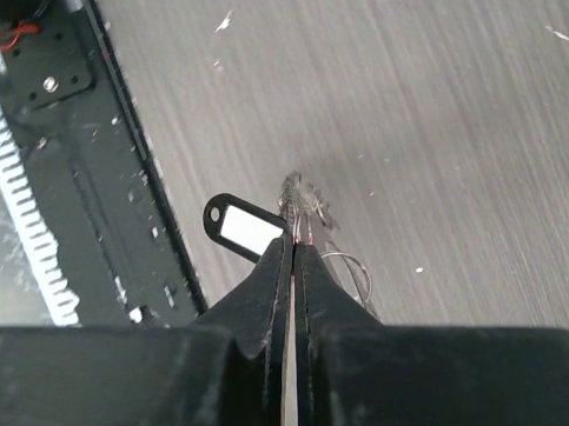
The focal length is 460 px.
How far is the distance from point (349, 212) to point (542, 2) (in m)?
0.248

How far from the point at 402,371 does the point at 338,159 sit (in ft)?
1.240

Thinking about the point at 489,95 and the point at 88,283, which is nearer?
the point at 489,95

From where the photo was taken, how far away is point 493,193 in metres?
0.399

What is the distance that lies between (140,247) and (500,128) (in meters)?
0.336

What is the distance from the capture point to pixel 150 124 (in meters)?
0.411

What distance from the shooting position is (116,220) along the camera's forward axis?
1.372ft

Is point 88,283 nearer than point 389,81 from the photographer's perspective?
No

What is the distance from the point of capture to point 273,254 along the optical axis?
0.419ft

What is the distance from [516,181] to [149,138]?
0.328 metres

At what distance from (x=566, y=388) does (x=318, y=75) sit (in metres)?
0.390

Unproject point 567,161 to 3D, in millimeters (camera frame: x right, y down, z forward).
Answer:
(249, -45, 394)

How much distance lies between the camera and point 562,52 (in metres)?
0.386

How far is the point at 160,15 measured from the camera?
1.317 feet

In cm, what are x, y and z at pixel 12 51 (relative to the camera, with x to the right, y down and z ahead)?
(-23.8, -14.2, 40.3)

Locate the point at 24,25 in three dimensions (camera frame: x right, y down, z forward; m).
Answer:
(-0.224, -0.162, 0.396)

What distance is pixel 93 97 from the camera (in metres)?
0.408

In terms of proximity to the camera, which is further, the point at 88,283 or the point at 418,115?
the point at 88,283

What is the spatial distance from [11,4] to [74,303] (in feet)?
0.837

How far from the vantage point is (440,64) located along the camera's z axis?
0.392 metres

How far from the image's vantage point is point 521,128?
393 millimetres
